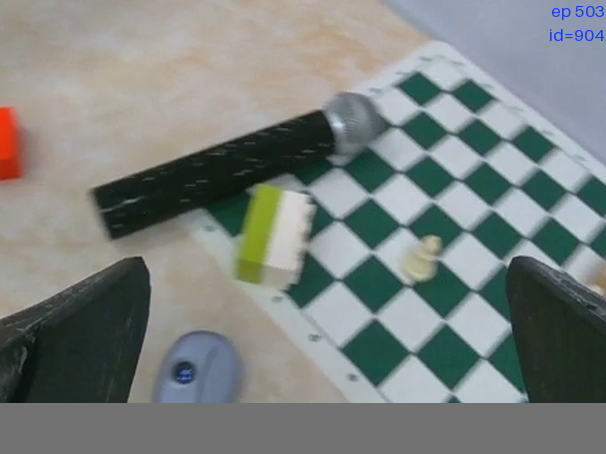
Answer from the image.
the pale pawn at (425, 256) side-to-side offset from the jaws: 0.064 meters to the right
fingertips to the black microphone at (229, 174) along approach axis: 0.209 meters
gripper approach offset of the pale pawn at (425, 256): 0.164 meters
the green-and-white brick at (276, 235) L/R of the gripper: left
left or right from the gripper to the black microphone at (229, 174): left
